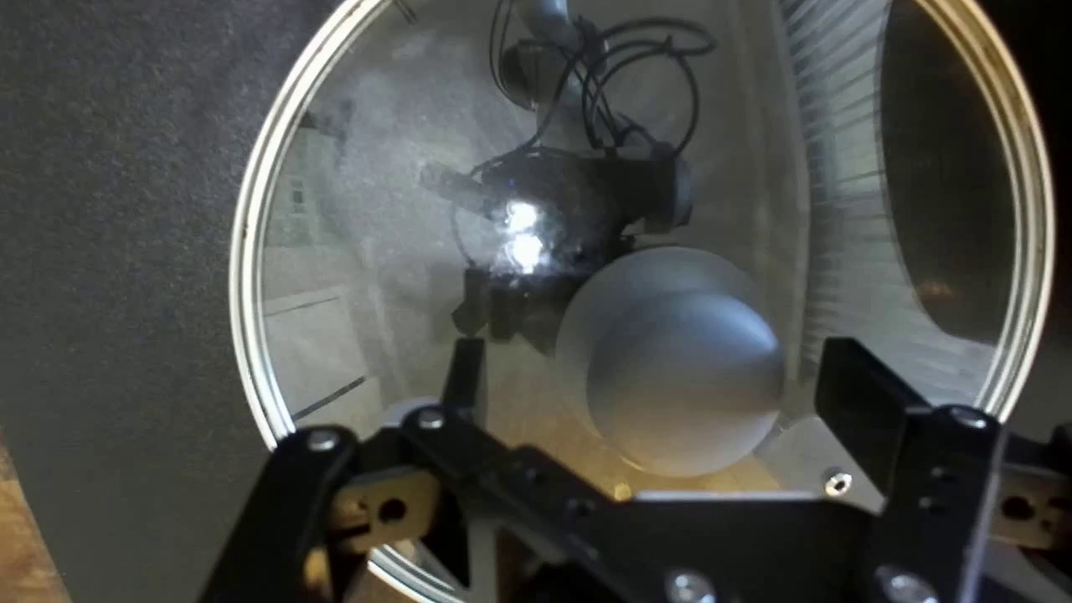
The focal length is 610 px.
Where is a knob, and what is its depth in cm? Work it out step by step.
Position in the image: (682, 382)
Edges: (588, 376), (781, 390)
Apparent size = √((781 − 588)² + (390 − 376)²) = 194 px
True size ≈ 4.9 cm
Depth = focal length × true size ÷ apparent size = 610 × 4.9 ÷ 194 = 15.4 cm
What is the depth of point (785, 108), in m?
0.190
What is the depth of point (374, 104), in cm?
18.4
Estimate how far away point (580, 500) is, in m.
0.087
